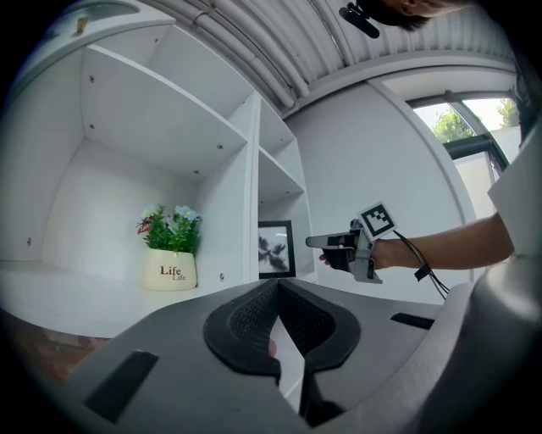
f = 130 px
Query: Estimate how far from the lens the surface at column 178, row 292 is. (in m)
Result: 0.192 m
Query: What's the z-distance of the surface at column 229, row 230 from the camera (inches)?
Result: 8.5 in
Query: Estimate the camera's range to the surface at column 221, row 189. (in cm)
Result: 27.0 cm
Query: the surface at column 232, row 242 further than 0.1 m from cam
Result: Yes
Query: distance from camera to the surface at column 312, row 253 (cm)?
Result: 40.1 cm
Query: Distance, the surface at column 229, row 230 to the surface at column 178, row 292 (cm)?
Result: 16.6 cm
